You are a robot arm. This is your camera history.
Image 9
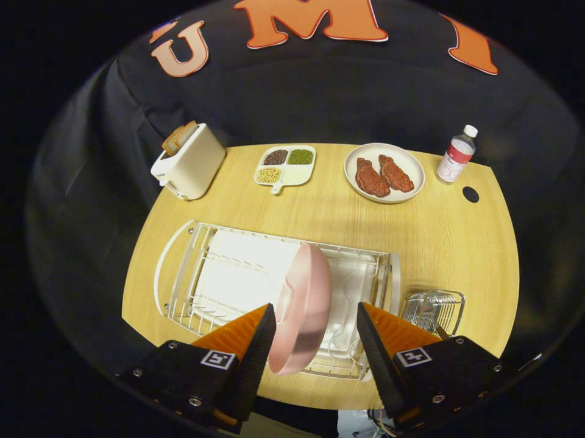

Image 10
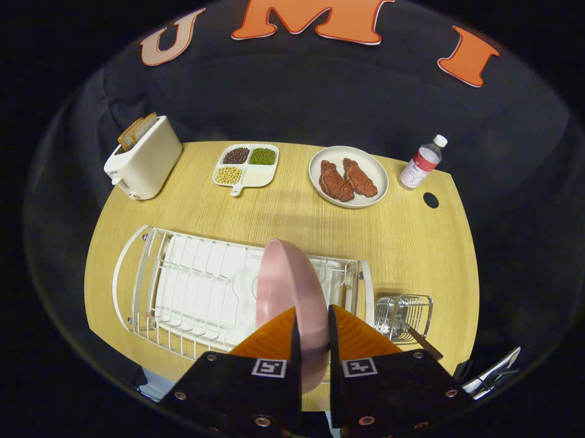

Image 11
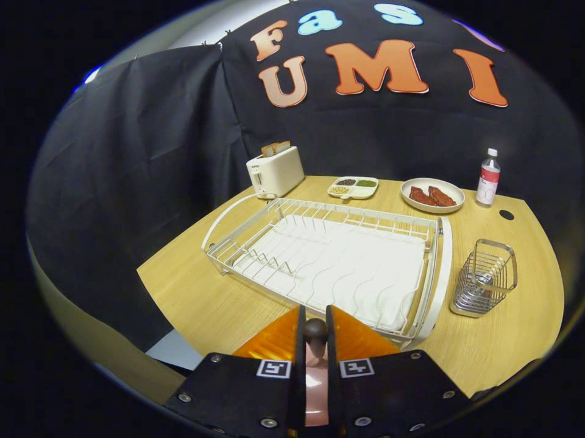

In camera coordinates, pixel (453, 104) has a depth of 36.2 cm.
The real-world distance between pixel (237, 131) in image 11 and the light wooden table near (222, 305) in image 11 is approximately 100.2 cm.
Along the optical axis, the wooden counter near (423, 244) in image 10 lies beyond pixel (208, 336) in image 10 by 9.1 cm.
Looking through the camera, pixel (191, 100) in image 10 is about 44.9 cm away.
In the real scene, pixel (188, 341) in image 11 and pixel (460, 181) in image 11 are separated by 89.3 cm, point to point.
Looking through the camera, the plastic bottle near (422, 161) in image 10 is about 35.3 cm away.
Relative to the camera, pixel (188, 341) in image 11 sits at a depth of 24.5 cm.
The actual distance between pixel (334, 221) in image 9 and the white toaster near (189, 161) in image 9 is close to 38.9 cm.
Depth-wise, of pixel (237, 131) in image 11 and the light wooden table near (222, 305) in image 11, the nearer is the light wooden table near (222, 305) in image 11.
